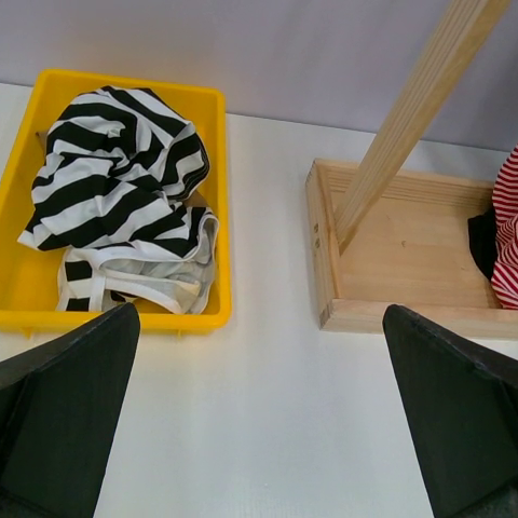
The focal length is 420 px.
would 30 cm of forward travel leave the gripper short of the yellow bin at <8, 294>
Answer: no
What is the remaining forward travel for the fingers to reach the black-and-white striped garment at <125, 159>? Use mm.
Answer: Something like 277 mm.
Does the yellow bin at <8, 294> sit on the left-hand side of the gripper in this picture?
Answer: yes
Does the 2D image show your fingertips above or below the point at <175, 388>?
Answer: In the 2D image, the fingertips are above the point at <175, 388>.
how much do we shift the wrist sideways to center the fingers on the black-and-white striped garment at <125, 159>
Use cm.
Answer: Probably 14.8 cm left.
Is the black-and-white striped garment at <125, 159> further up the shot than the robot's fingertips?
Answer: Yes.
